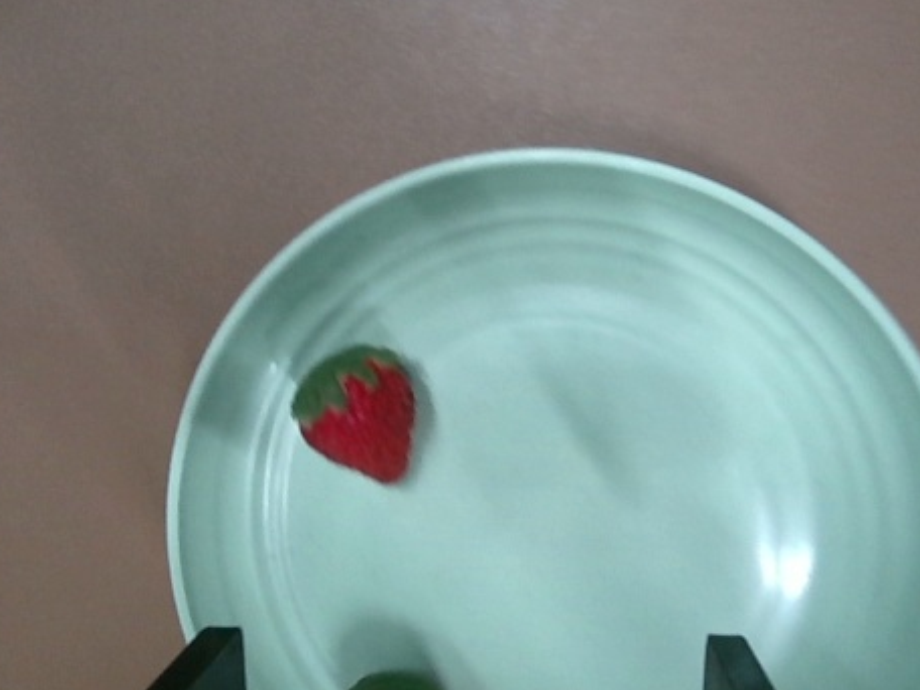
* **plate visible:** Yes
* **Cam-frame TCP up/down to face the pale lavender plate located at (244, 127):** Can't see any pale lavender plate
